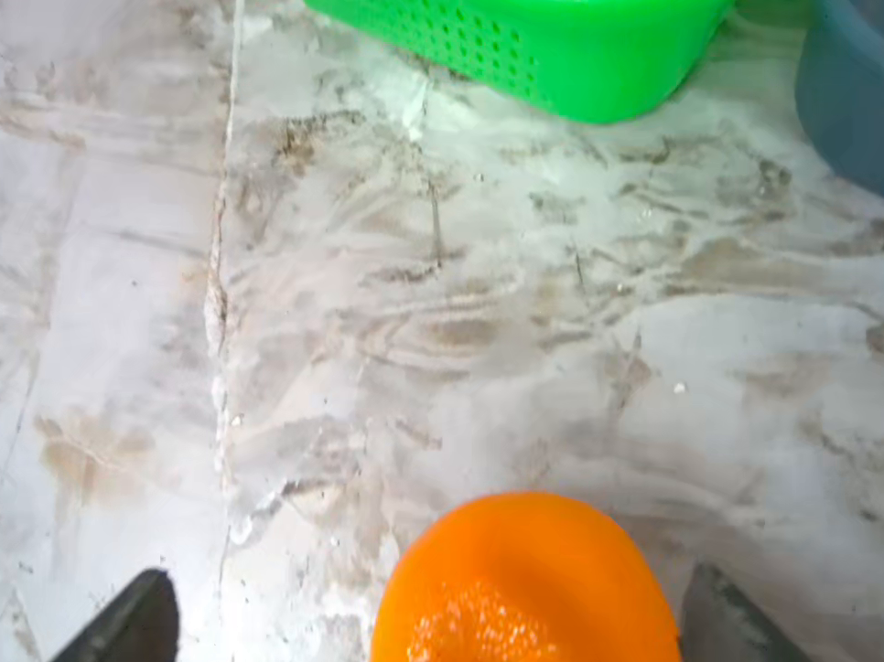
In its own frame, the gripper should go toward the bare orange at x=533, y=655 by 2.1 cm right and 4.3 cm down.
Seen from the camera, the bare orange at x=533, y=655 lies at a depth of 13.1 cm.
